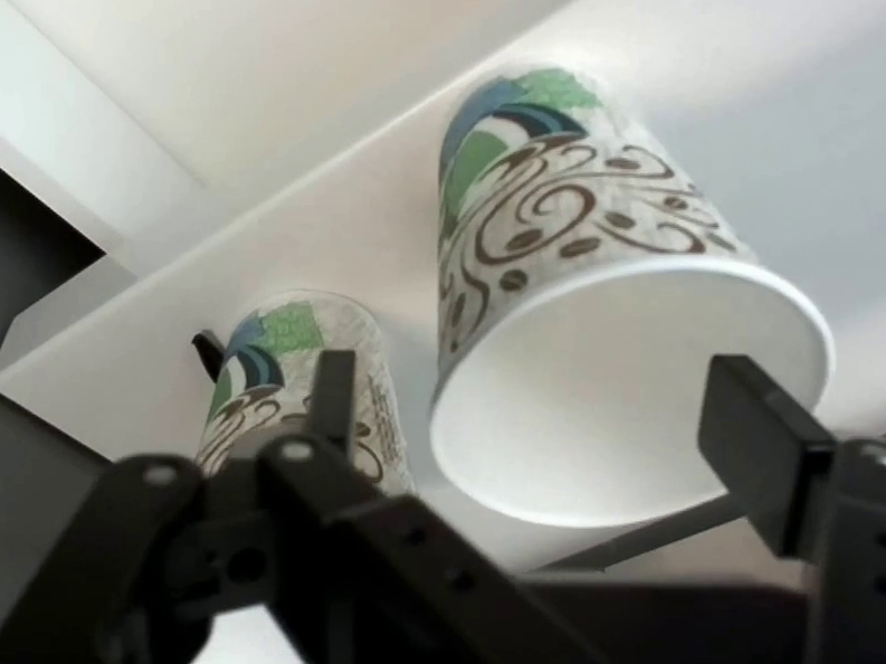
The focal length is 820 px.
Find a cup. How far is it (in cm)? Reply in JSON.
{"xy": [602, 284], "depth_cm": 15.7}
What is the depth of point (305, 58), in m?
0.40
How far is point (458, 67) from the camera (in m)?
0.26
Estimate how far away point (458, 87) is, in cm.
25.4
